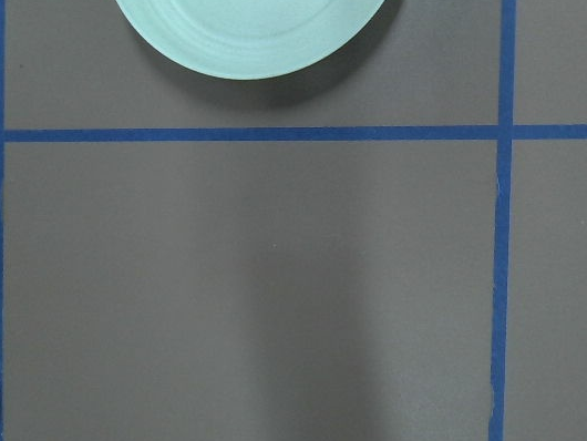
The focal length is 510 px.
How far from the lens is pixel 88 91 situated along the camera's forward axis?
1.394 ft

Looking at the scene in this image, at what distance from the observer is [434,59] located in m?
0.371

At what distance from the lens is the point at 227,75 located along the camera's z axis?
1.210 feet

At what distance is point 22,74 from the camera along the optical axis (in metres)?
0.436

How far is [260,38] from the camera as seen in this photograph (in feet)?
1.268

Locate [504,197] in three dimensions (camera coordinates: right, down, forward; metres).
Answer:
(0.152, -0.016, 0.363)

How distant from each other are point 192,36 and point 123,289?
208mm

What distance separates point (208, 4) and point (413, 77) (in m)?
0.165

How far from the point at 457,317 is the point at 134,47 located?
1.077ft

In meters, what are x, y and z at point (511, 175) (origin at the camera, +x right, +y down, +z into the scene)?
(0.156, -0.032, 0.362)

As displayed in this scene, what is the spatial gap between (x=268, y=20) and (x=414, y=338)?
0.262 meters

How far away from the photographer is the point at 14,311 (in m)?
0.442

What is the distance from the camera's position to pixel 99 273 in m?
0.426

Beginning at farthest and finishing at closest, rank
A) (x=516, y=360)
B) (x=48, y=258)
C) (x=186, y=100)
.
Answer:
(x=48, y=258), (x=186, y=100), (x=516, y=360)

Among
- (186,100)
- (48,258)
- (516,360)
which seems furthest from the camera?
(48,258)

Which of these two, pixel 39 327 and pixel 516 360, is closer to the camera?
pixel 516 360

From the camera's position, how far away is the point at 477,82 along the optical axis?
36.5 cm

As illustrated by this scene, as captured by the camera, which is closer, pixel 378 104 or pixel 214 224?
pixel 378 104

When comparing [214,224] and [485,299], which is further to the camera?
[214,224]

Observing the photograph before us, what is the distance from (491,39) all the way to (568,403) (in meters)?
0.268

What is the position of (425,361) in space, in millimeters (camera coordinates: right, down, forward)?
(99, 106, 377)

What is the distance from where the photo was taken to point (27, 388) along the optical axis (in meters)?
0.442

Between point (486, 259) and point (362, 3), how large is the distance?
20.2 centimetres
